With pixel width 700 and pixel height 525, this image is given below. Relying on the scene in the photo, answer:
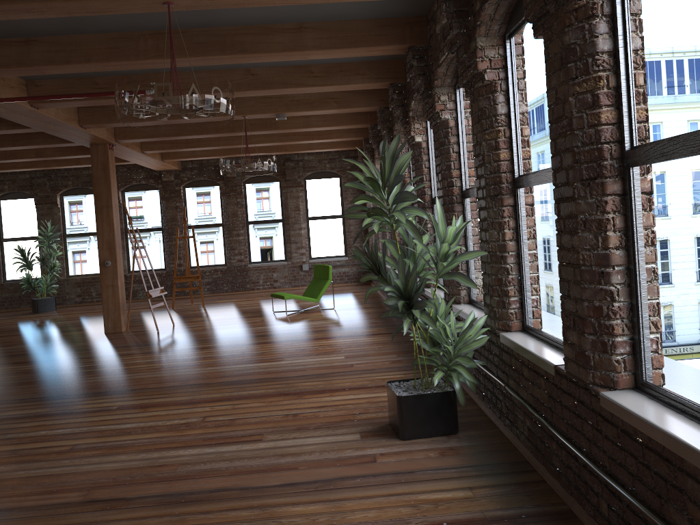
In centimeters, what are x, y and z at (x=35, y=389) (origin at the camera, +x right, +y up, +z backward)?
(-329, -163, -635)

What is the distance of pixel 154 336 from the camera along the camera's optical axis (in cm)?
922

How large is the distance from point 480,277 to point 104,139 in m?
6.71

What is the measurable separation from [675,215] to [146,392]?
202 inches

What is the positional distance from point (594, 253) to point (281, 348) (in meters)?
5.42

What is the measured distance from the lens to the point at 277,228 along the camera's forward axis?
1496 cm

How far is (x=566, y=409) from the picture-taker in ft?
10.0

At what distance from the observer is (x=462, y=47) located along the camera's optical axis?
167 inches

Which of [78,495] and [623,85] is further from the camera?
[78,495]

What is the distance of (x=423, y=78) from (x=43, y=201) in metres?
11.9

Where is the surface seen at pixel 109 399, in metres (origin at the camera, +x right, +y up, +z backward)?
(-2.29, -1.57, -5.75)

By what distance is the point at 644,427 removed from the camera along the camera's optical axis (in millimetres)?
2290

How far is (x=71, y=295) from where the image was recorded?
574 inches

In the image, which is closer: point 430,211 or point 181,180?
point 430,211

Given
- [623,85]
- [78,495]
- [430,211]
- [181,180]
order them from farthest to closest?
[181,180] > [430,211] > [78,495] > [623,85]

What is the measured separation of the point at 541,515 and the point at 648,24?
231 cm

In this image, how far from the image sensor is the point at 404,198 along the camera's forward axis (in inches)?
155

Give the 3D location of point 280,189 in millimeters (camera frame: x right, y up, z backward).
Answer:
(-1712, 1122, -14938)

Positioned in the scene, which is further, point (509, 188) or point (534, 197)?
point (509, 188)

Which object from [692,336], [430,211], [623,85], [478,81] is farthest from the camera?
[430,211]

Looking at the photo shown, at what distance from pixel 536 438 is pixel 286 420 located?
6.58 feet

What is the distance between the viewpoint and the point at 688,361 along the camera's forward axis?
2.28 meters

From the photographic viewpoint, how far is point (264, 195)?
14960 millimetres
